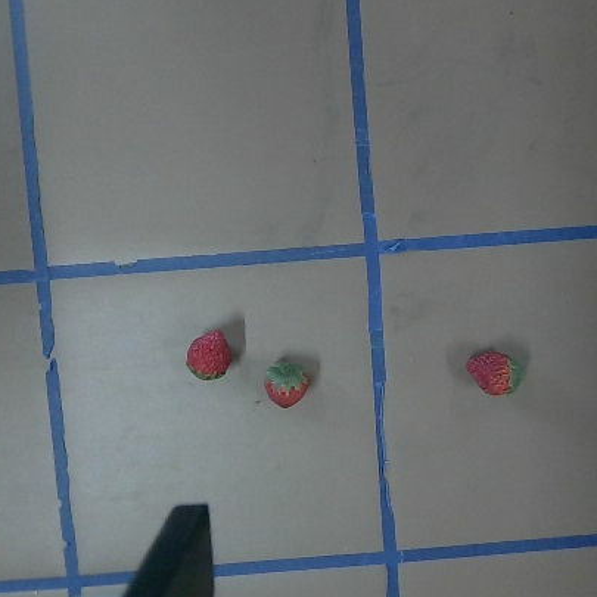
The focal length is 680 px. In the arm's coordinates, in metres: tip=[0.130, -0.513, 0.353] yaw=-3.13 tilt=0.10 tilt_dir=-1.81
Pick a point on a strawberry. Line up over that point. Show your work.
Strawberry: pixel (208, 353)
Spot straight below the gripper: (373, 345)
Gap right in the picture ≈ -0.117 m
Gap up in the picture ≈ 0.001 m
Picture right, in the arm's axes = (cos(yaw), sin(yaw)) = (cos(-3.13), sin(-3.13)) = (-1.000, -0.012)
Picture up, in the arm's axes = (-sin(yaw), cos(yaw)) = (0.012, -1.000)
Move = gap right × picture right + gap up × picture up = -0.117 × (-1.000, -0.012) + 0.001 × (0.012, -1.000) = (0.117, 0.000) m
Target = tip + move = (0.130, -0.513) + (0.117, 0.000) = (0.247, -0.513) m
Length of the move = √(0.117² + 0.000²) = 0.117 m
Lined up to begin with (within 0.02 m)? 0.117 ≥ 0.02, so no
